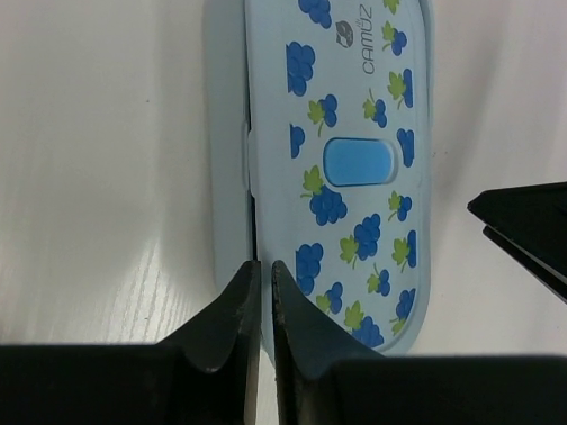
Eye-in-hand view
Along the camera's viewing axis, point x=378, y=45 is 18.7 centimeters out.
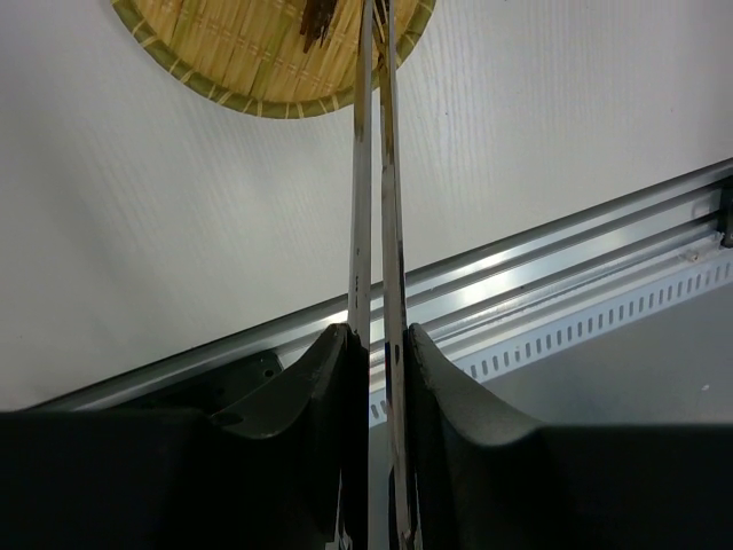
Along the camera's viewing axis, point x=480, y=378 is 41.5 centimeters out.
